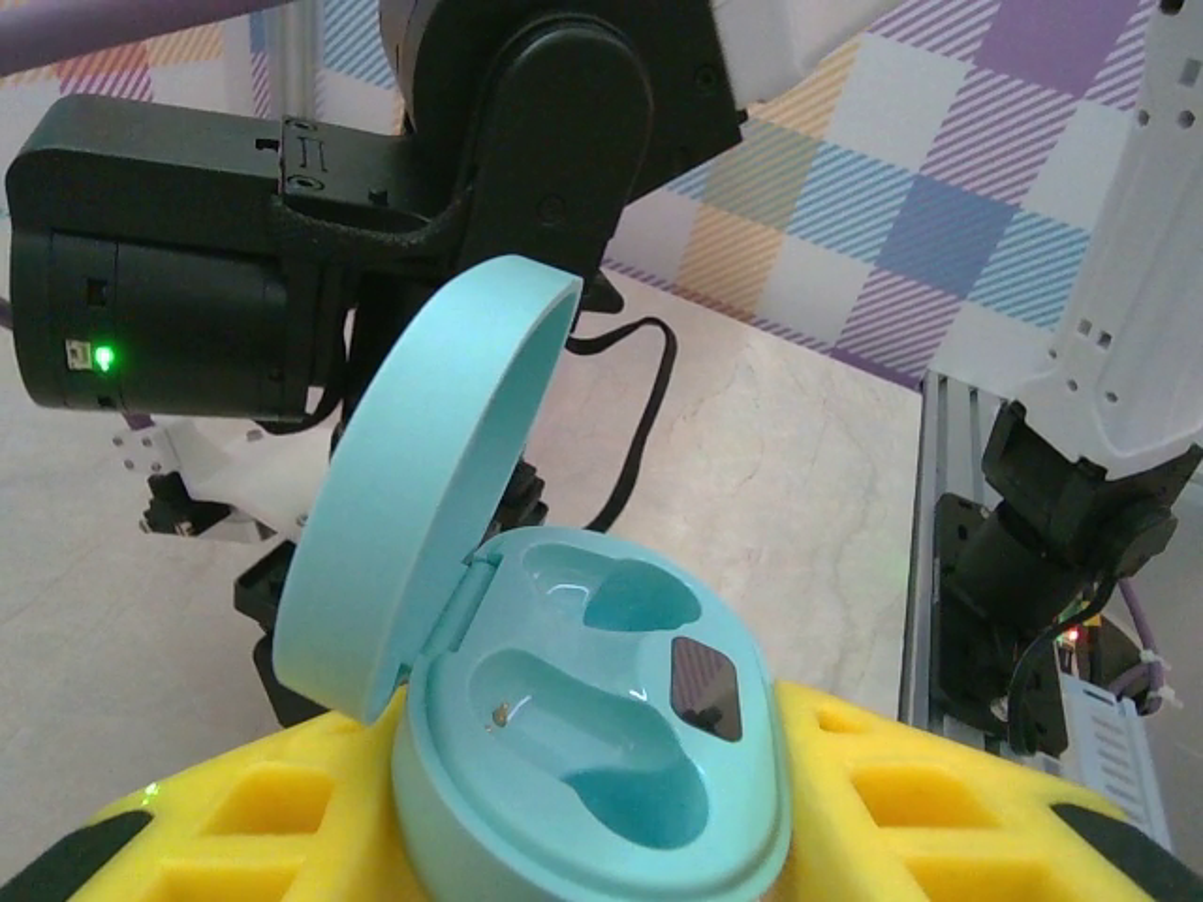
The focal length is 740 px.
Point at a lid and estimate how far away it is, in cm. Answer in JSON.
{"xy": [423, 508], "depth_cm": 5.9}
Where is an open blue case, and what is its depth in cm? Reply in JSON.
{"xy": [583, 771], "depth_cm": 7.0}
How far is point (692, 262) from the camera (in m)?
0.75
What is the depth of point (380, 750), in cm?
7.1
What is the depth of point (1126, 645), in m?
0.46
